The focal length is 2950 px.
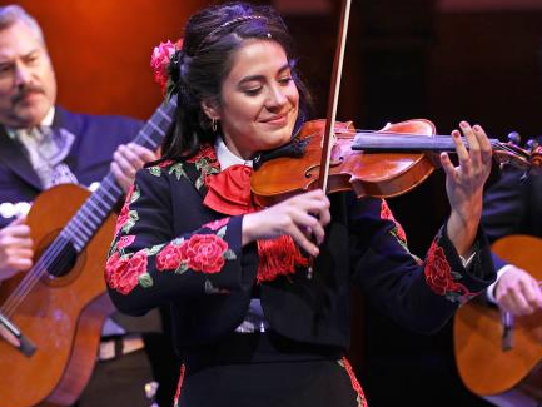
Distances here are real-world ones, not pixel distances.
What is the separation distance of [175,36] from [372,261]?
937cm

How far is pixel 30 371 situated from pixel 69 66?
8089 millimetres

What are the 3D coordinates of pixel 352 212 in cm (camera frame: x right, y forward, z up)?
(14, 510, -2)

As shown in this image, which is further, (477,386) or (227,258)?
(477,386)

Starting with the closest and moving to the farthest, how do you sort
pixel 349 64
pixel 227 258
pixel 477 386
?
pixel 227 258, pixel 477 386, pixel 349 64

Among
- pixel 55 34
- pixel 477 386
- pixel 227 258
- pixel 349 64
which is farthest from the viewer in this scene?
pixel 55 34

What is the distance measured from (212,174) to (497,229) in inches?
90.5

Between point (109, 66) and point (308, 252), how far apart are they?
10255 mm

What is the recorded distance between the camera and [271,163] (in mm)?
4961

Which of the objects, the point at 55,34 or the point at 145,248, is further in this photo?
the point at 55,34

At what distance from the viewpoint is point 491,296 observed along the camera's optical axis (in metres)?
7.07

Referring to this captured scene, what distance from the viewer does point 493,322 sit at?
7.22m

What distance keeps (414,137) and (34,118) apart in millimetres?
2562

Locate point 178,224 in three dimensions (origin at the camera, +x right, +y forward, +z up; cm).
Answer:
(-16, 503, -4)

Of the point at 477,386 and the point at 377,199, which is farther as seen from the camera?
the point at 477,386

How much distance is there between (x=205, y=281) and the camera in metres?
4.68

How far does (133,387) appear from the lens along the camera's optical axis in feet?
22.6

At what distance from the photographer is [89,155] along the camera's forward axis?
23.5 ft

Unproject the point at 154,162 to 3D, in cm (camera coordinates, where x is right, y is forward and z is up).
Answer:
(-21, 521, 7)

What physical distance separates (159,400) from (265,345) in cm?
851

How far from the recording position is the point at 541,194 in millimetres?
7149

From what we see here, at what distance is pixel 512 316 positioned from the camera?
23.4ft

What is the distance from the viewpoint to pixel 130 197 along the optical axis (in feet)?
16.7
